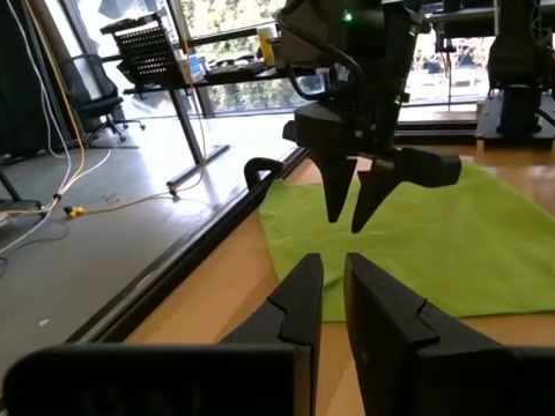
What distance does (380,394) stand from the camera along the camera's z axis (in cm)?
6.9

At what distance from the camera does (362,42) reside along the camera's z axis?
29.3cm

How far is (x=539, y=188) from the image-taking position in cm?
47.9

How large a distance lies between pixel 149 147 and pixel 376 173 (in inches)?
159.02

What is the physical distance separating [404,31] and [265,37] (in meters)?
1.94

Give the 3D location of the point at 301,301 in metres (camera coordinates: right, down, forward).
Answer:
(0.005, 0.018, 0.074)

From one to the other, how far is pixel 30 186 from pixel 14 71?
127.0 cm

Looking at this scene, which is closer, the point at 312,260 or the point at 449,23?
the point at 312,260

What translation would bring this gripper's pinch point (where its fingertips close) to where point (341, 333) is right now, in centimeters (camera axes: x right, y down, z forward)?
(4.6, 10.0, 24.6)

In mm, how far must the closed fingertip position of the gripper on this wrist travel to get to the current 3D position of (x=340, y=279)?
316

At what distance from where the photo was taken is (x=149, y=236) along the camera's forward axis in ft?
7.91

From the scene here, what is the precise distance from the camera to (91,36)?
4192mm

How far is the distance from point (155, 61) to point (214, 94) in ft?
4.86

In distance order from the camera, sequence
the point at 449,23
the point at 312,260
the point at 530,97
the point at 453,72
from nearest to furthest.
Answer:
the point at 312,260
the point at 530,97
the point at 449,23
the point at 453,72

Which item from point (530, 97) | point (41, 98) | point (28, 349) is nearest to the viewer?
point (530, 97)

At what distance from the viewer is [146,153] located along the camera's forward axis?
389.2cm

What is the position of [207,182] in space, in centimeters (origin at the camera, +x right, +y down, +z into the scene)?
(-53.9, -20.0, 294.4)

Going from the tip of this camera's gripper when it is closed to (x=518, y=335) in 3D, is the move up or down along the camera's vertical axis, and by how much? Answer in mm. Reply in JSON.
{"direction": "down", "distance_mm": 89}

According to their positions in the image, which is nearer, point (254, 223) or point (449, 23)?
point (254, 223)

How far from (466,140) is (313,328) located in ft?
2.19

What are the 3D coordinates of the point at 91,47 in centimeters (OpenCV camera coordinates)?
(-205.5, -177.6, 424.9)

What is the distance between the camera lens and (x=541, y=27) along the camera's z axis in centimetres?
50.3

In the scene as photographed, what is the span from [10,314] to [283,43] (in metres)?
2.33

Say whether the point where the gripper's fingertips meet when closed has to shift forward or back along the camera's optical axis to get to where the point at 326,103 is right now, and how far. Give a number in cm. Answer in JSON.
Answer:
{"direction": "forward", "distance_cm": 23.5}

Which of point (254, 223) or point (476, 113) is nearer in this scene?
point (254, 223)

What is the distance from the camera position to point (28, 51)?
392.7cm

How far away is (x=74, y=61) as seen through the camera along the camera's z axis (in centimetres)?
411.1
